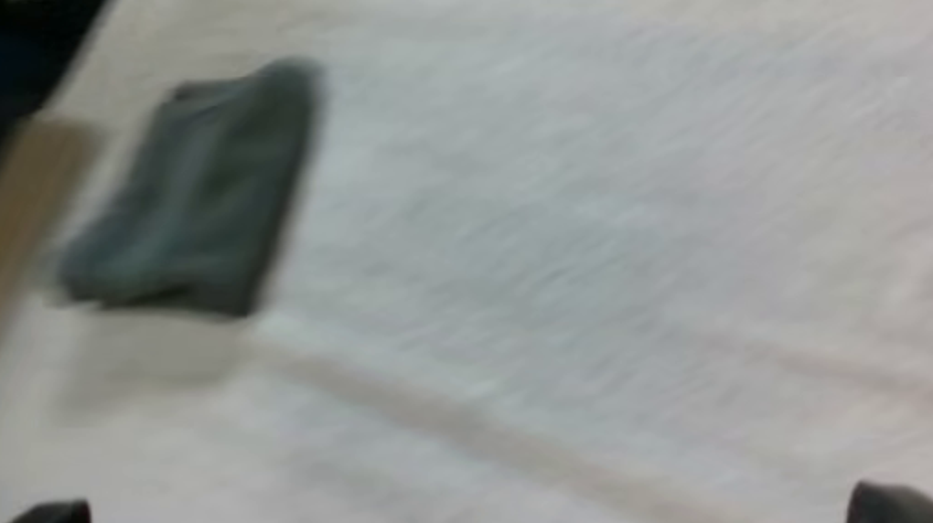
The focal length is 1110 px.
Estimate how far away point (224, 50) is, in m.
0.725
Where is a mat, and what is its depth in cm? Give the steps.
Location: (194, 189)
Endpoints: (151, 312), (226, 78)
Size in the image = √((226 − 151)² + (312 − 78)²) = 246 px
Real size ≈ 15.3 cm
Distance = focal length × real size / size in the image = 1110 × 15.3 / 246 = 69.0 cm
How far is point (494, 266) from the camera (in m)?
0.539
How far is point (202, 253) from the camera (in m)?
0.635
